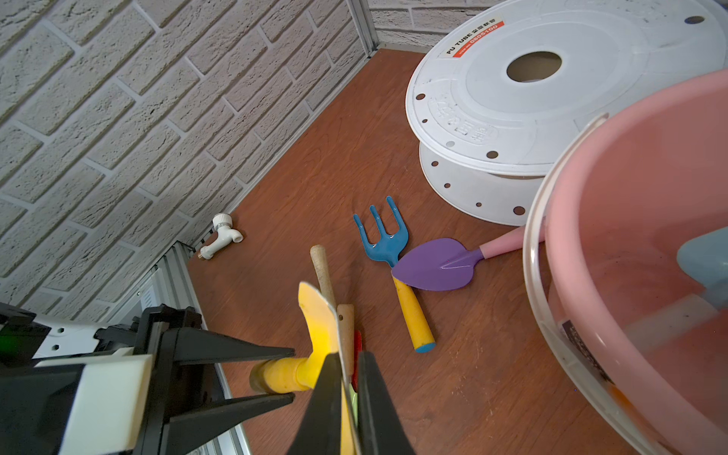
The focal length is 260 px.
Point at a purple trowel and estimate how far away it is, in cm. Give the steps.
Pixel: (436, 267)
Edge pixels: (457, 241), (463, 286)
Span in pixels = √((463 − 457)² + (286 − 241)²) = 45 px
Physical span ≈ 5.7 cm
Distance from the camera = focal length × physical span ÷ span in pixels = 260 × 5.7 ÷ 45 = 32.9 cm
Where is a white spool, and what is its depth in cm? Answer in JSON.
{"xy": [623, 49], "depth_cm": 26.6}
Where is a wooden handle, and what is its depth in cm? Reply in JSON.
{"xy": [317, 250], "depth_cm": 36.0}
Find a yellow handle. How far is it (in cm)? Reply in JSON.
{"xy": [421, 334], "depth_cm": 29.8}
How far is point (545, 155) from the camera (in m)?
0.251
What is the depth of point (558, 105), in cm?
26.8
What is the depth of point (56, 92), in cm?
41.9
